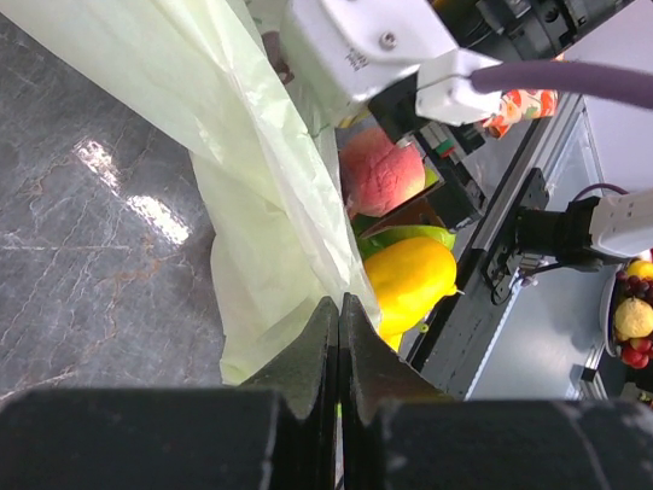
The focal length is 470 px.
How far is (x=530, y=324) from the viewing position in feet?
2.44

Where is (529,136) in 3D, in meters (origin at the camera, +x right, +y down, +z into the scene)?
(0.298, -0.159, 0.682)

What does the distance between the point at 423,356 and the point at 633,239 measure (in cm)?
26.2

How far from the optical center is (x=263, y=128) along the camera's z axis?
0.14 metres

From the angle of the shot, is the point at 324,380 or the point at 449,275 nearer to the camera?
the point at 324,380

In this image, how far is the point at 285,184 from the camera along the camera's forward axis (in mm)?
144

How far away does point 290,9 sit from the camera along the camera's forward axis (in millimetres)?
151

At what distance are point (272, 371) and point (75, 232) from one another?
9.61 inches

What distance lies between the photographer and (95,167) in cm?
29.0

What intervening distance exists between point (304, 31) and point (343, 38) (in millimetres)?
13

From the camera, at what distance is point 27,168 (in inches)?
10.47

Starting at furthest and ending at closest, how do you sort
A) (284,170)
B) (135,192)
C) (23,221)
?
(135,192) → (23,221) → (284,170)

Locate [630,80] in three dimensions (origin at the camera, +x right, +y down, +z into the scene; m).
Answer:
(0.064, -0.035, 0.097)

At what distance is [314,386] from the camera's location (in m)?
0.08

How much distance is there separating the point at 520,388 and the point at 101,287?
2.188ft

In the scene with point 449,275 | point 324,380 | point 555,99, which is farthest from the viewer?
point 555,99

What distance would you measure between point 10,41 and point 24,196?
81mm

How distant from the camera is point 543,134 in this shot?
0.70m

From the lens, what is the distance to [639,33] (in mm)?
665

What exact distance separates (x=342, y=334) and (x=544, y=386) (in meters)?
0.83

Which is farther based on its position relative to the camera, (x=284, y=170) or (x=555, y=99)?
(x=555, y=99)

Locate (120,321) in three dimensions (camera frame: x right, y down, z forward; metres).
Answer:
(-0.133, 0.050, 0.310)

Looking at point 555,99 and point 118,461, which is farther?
point 555,99
